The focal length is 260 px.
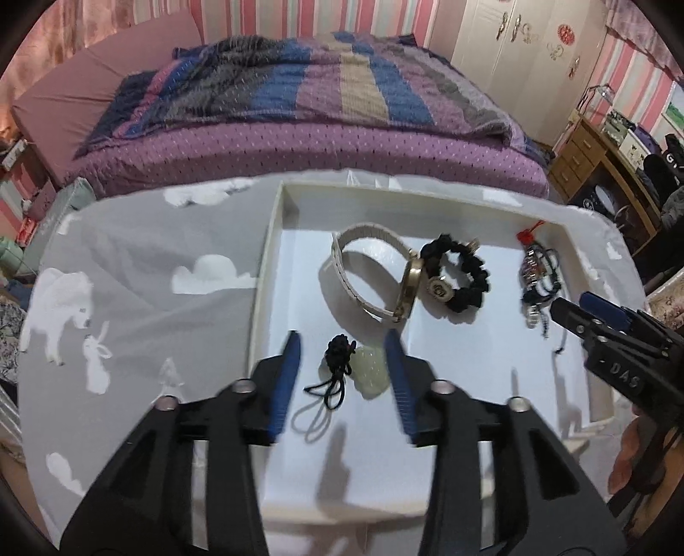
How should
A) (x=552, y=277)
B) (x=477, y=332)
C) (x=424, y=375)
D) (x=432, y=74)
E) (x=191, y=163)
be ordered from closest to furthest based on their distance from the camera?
(x=424, y=375) → (x=477, y=332) → (x=552, y=277) → (x=191, y=163) → (x=432, y=74)

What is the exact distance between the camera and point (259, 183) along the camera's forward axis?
0.24 meters

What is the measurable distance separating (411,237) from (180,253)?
20.5 cm

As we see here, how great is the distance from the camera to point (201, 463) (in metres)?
0.12

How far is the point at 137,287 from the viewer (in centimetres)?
17.7

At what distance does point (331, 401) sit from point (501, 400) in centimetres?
13.5

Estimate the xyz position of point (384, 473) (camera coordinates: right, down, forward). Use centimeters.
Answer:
(2.9, 13.2, 13.6)

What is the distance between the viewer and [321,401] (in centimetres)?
15.8

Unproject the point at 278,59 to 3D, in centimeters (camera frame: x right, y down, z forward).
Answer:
(-32.0, -108.9, 99.1)

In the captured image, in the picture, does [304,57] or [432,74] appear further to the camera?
[432,74]

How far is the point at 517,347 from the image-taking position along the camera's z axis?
0.617ft

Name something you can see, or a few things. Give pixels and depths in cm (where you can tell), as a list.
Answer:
- striped quilt (299, 94): 79.1 cm
- orange bead (537, 274): 21.7 cm
- white-strapped watch (368, 270): 21.0 cm
- black cord (338, 355)
- grey animal-print cloth (128, 300): 17.1 cm
- black scrunchie bracelet (458, 278)

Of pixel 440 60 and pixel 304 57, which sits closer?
pixel 304 57

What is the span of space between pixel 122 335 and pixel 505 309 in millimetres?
332

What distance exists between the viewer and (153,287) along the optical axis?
180 mm

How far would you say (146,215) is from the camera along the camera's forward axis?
0.21 m

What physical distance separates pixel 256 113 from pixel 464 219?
0.82 meters

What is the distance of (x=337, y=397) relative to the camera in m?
0.16
